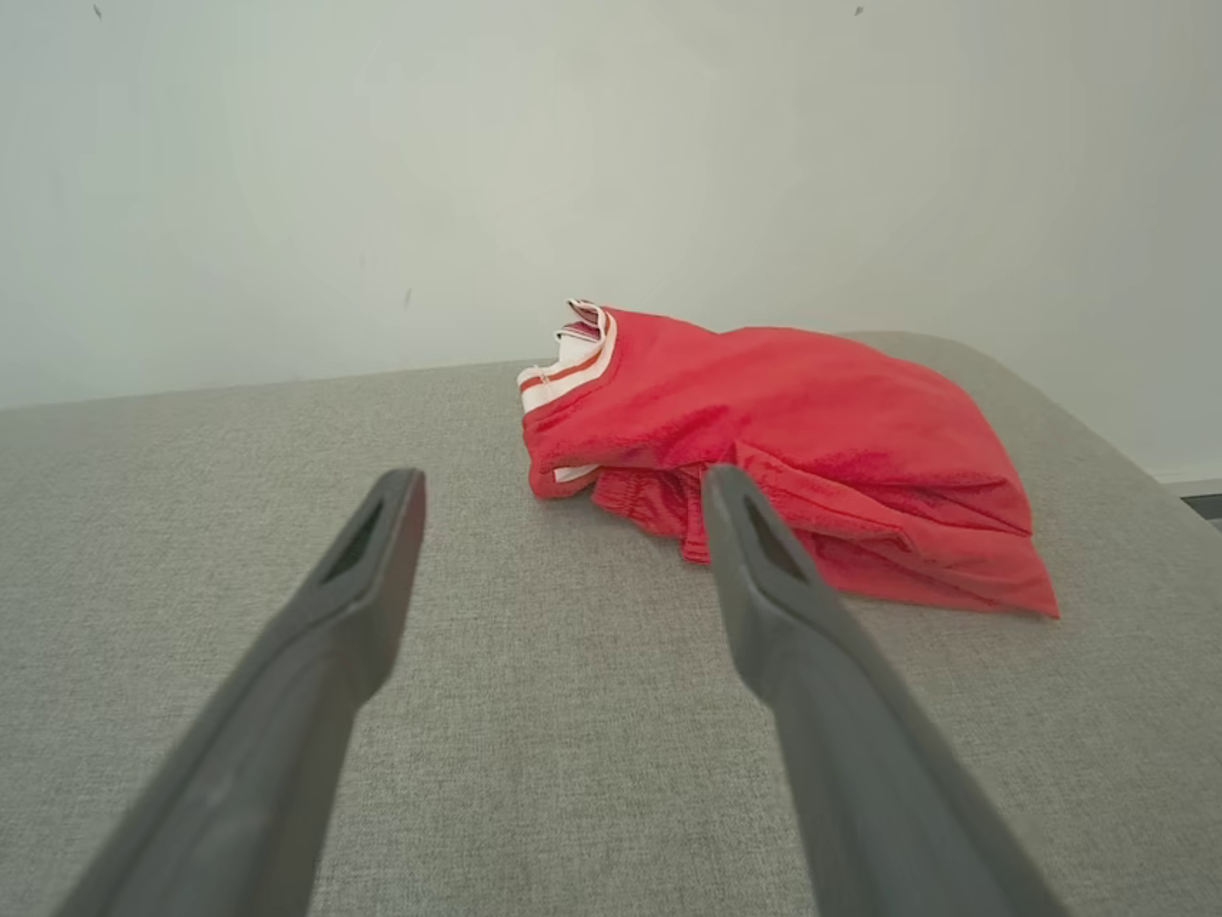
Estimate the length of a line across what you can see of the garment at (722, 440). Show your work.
Real size ≈ 20.2 cm
Edge pixels: (519, 400), (1027, 501)
Size in the image = √((1027 - 519)² + (501 - 400)²) = 518 px
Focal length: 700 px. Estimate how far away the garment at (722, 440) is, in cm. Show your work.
Depth = focal length · real size / size in the image = 700 · 20.2 / 518 = 27.3 cm
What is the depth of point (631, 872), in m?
0.19
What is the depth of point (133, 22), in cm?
49.0
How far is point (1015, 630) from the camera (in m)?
0.26
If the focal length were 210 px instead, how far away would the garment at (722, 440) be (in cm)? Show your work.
Depth = focal length · real size / size in the image = 210 · 20.2 / 518 = 8.2 cm
